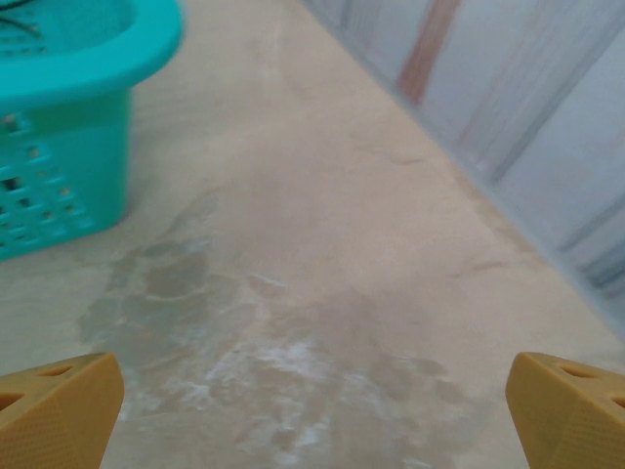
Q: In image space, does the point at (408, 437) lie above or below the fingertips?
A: below
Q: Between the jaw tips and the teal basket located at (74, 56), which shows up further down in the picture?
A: the jaw tips
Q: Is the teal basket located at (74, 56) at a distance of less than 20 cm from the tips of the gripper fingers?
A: yes
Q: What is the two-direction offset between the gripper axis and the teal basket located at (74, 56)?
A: 5.8 cm to the left, 6.9 cm up
